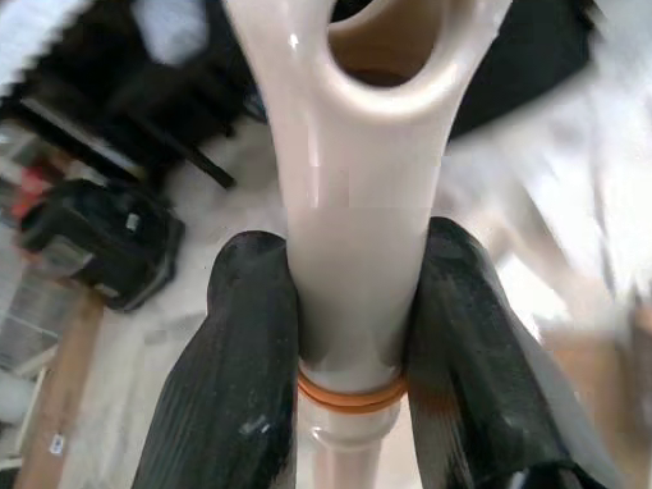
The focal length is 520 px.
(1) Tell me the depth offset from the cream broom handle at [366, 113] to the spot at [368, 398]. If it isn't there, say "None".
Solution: 1.4 inches
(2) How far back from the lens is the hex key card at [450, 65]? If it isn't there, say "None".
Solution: None
